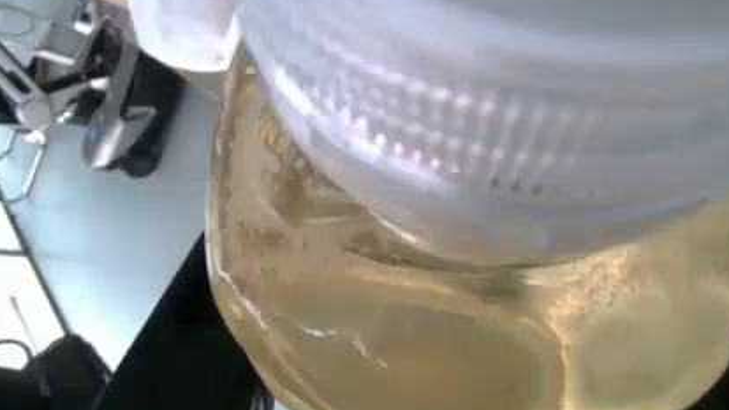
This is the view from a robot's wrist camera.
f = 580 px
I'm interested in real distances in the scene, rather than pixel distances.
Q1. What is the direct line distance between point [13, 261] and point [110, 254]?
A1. around 2.5 ft

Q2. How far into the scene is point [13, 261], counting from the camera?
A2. around 8.6 ft

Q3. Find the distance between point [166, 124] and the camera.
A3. around 6.7 ft

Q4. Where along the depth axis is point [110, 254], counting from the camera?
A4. around 7.1 ft

